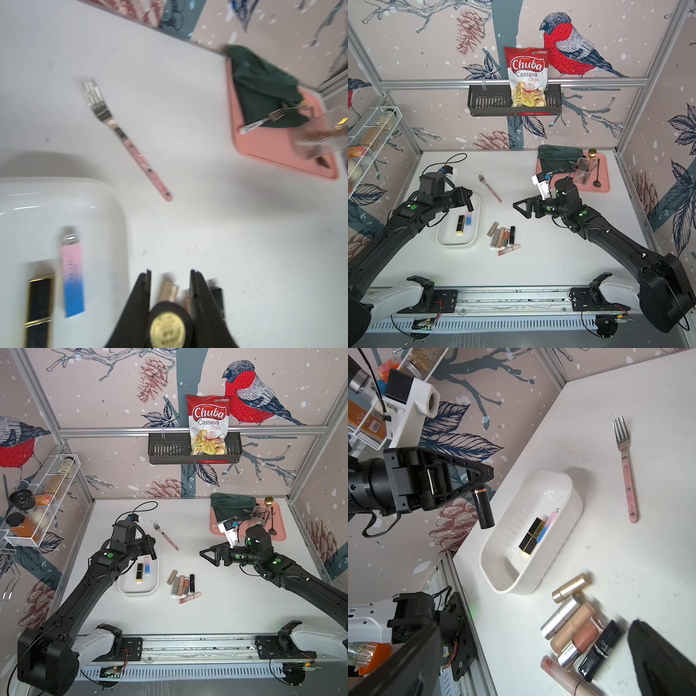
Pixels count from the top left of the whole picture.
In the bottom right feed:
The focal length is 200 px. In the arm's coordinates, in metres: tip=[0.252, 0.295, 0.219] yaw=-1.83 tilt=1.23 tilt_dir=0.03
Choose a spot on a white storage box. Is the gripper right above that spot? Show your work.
White storage box: pixel (559, 543)
Where the gripper would land: (648, 663)
Offset right in the picture ≈ -0.093 m
Offset up in the picture ≈ 0.174 m
Picture right, in the arm's axes = (cos(yaw), sin(yaw)) = (cos(-1.83), sin(-1.83)) = (-0.256, -0.967)
Picture up, in the arm's axes = (-sin(yaw), cos(yaw)) = (0.967, -0.256)
Move = offset right × picture right + offset up × picture up = -0.093 × (-0.256, -0.967) + 0.174 × (0.967, -0.256) = (0.192, 0.045) m
Target = tip + move = (0.252, 0.295) + (0.192, 0.045) = (0.444, 0.340) m
Distance to move = √(0.192² + 0.045²) = 0.197 m
Lined up (within 0.02 m)? 0.197 ≥ 0.02, so no
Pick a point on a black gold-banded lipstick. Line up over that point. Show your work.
Black gold-banded lipstick: pixel (484, 510)
Where the gripper would land: (648, 663)
Offset right in the picture ≈ -0.109 m
Offset up in the picture ≈ 0.147 m
Picture right, in the arm's axes = (cos(yaw), sin(yaw)) = (cos(-1.83), sin(-1.83)) = (-0.256, -0.967)
Picture up, in the arm's axes = (-sin(yaw), cos(yaw)) = (0.967, -0.256)
Move = offset right × picture right + offset up × picture up = -0.109 × (-0.256, -0.967) + 0.147 × (0.967, -0.256) = (0.170, 0.068) m
Target = tip + move = (0.252, 0.295) + (0.170, 0.068) = (0.422, 0.363) m
Distance to move = √(0.170² + 0.068²) = 0.183 m
Already lined up (within 0.02 m)? 0.183 ≥ 0.02, so no
